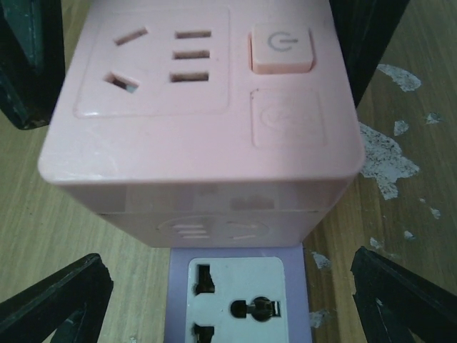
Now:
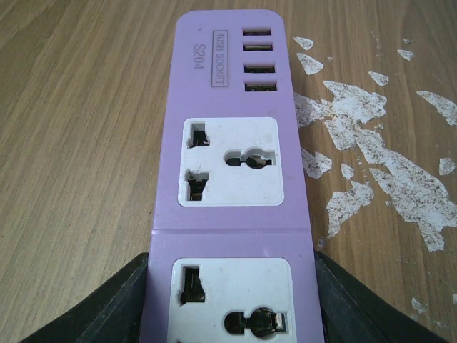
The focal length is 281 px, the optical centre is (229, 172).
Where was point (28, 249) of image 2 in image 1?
[62, 231]
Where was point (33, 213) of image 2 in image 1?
[62, 204]
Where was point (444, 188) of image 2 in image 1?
[398, 146]
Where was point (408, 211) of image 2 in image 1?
[367, 169]
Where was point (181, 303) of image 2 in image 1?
moved
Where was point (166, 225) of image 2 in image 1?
moved
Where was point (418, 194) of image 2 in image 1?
[375, 153]
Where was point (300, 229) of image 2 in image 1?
moved
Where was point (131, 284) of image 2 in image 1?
on the gripper
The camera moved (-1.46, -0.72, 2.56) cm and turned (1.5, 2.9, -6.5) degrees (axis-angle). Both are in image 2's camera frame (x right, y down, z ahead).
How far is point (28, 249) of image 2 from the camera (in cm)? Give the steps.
Match in image 1: (62, 231)
Lens distortion: small
With the camera's turn undone = (62, 231) rotated by (-1.5, -2.9, 6.5) degrees = (35, 220)
Parallax in y = 220 - 249 = -29 px
Pixels from centre = 220 - 172 = 48 px
Depth = (focal length × move down - pixels from centre × move ahead) / parallax = (281 × (-0.72) - 48 × 2.56) / (-29) = (-202.32 - 122.88) / (-29) = -325.2 / (-29) = 11.2 cm
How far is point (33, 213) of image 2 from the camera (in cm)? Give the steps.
Match in image 1: (62, 204)
Lens distortion: small
With the camera's turn undone = (62, 204) rotated by (-1.5, -2.9, 6.5) degrees = (39, 192)
Parallax in y = 192 - 213 = -21 px
Pixels from centre = 192 - 172 = 20 px
Depth = (focal length × move down - pixels from centre × move ahead) / parallax = (281 × (-0.72) - 20 × 2.56) / (-21) = (-202.32 - 51.2) / (-21) = -253.52 / (-21) = 12.1 cm
